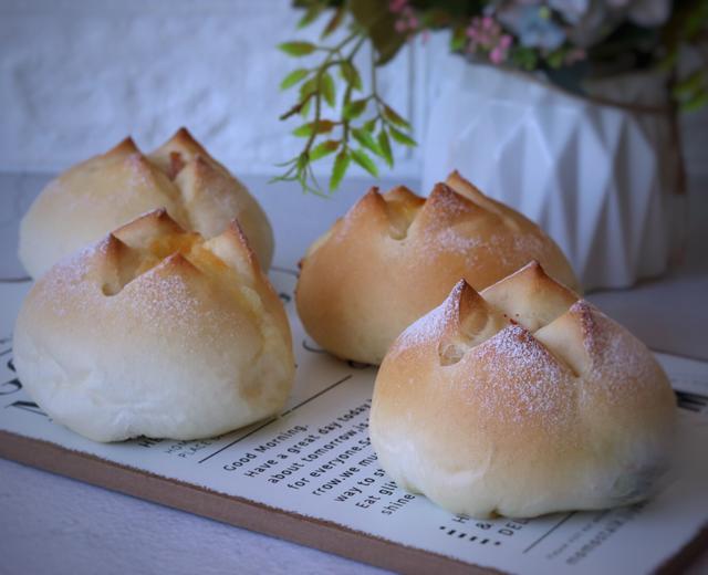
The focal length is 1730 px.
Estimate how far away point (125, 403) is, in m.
0.578
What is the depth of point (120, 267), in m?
0.599
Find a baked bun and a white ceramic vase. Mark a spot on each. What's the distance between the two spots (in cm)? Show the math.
Baked bun: pixel (522, 405), depth ≈ 53.1 cm
White ceramic vase: pixel (566, 165), depth ≈ 73.9 cm
Gap across the image ≈ 9.7 cm
Depth gap = 73.9 - 53.1 = 20.8 cm
Total distance = sqrt(gap across the image^2 + depth gap^2) = sqrt(9.7^2 + 20.8^2) = 23.0 cm
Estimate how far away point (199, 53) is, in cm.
96.3
